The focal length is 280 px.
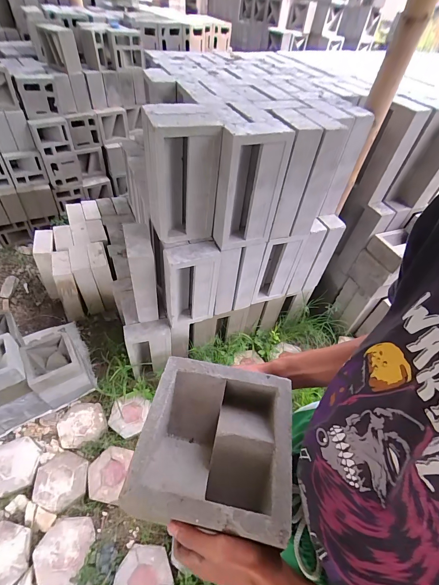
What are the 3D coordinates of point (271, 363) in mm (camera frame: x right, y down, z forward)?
(88, 121, 474)

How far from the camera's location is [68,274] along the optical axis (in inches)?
55.90

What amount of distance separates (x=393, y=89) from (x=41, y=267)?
5.917 ft

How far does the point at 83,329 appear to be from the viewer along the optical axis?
5.343ft

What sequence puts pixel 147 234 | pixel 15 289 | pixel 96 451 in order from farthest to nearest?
pixel 15 289 > pixel 96 451 > pixel 147 234

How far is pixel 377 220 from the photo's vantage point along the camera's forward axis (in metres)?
1.44

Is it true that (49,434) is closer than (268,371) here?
No

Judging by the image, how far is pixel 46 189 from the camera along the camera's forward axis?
1.75 metres

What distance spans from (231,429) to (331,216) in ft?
3.88

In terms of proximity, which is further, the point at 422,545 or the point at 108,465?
the point at 108,465

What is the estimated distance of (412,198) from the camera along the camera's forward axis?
4.656ft

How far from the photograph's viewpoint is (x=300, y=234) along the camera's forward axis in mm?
1184

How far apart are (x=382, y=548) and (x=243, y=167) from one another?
2.947 feet

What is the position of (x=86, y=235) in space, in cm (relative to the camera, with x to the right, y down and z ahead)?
(-74.8, -31.8, 157.0)

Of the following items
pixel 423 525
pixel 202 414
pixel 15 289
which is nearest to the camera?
pixel 423 525

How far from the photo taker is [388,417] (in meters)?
0.26

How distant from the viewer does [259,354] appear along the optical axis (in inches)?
63.18

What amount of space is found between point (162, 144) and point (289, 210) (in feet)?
1.68

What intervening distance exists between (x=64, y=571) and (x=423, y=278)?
1421 mm

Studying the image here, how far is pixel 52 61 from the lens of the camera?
1489 mm

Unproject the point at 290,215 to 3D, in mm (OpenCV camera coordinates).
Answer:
(275, -297, 1098)

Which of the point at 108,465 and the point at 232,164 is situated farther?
the point at 108,465

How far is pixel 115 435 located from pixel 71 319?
73.7 centimetres
